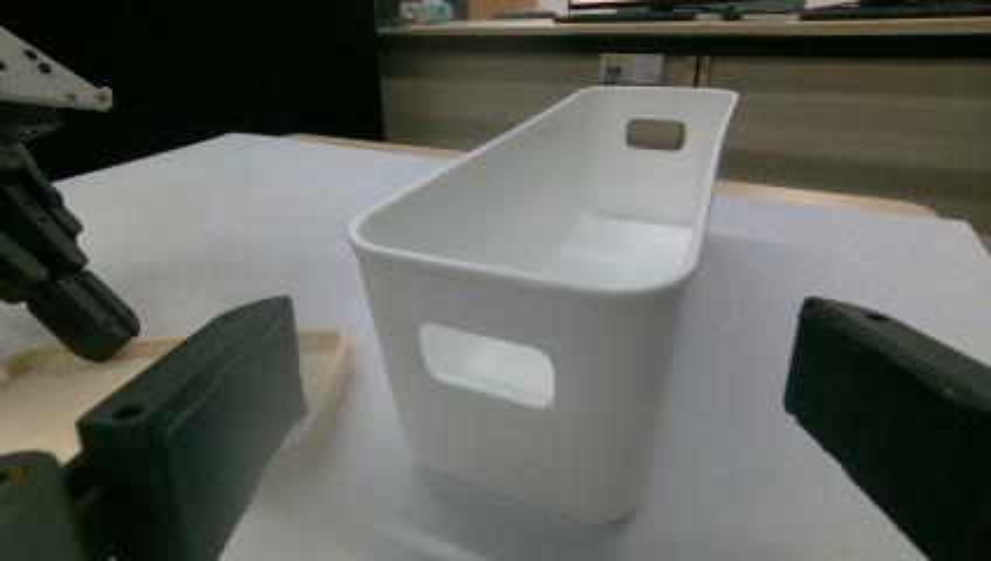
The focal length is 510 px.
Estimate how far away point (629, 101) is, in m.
0.346
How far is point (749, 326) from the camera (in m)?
0.269
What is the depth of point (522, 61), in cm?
154.6
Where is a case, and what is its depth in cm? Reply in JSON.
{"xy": [316, 361], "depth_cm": 25.1}
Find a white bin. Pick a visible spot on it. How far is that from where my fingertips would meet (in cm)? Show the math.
Where the fingertips would meet: at (534, 309), depth ≈ 11.2 cm
White bin: at (608, 386), depth ≈ 12.9 cm
Forward = object depth − fingertip depth = 12.9 − 11.2 = 1.7 cm
Right of the fingertips ≈ 2.0 cm
Down from the fingertips ≈ 2.1 cm
Total distance = √(forward² + right² + down²) = √(1.7² + 2.0² + 2.1²) = 3.4 cm
